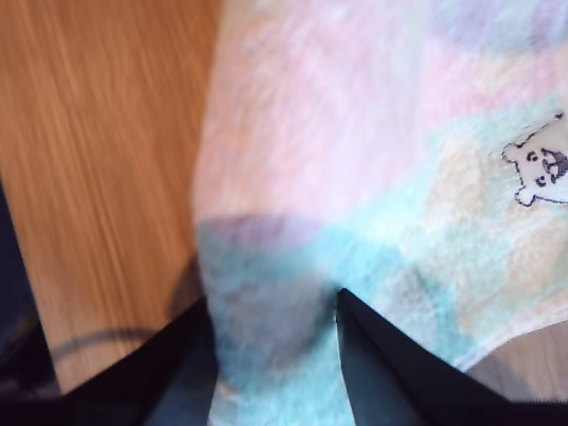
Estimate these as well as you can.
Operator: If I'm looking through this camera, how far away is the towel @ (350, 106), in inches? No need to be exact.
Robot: 6
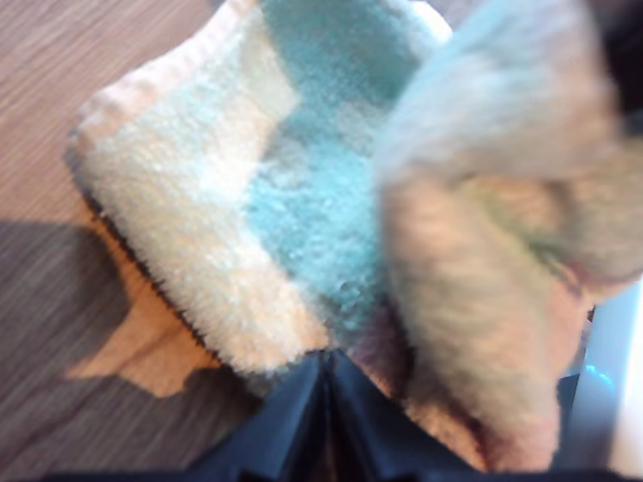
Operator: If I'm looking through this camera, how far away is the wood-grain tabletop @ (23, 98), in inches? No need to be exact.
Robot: 5
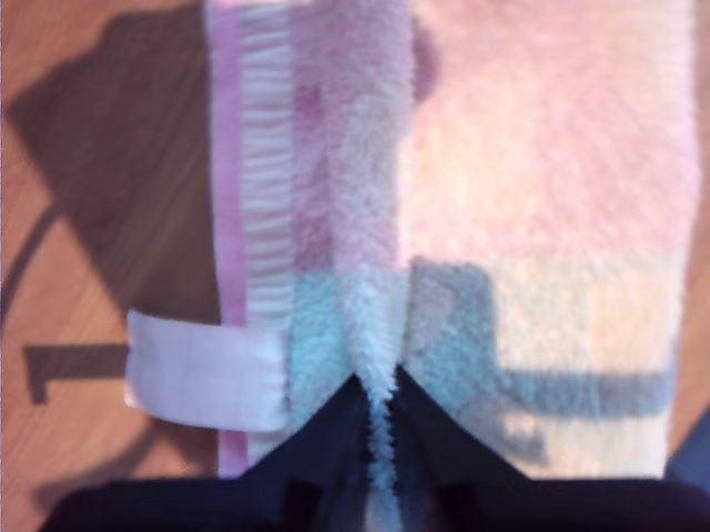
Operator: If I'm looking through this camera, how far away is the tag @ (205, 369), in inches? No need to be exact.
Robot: 6
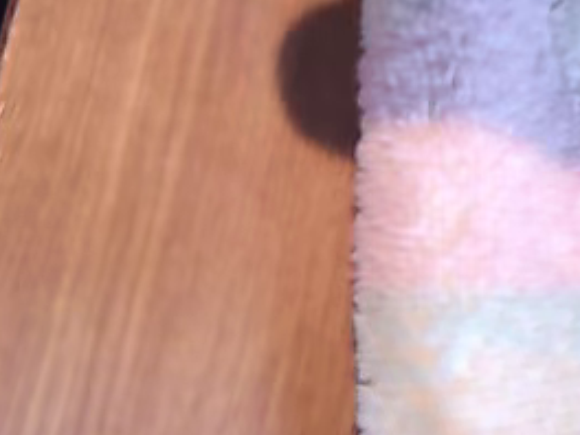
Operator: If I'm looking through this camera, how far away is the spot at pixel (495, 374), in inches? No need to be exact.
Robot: 6
